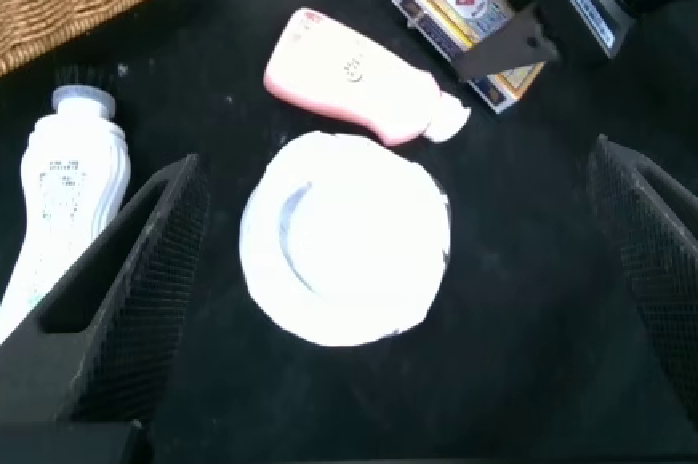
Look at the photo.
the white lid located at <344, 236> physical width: 9.8 centimetres.
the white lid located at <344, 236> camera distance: 24.3 centimetres.
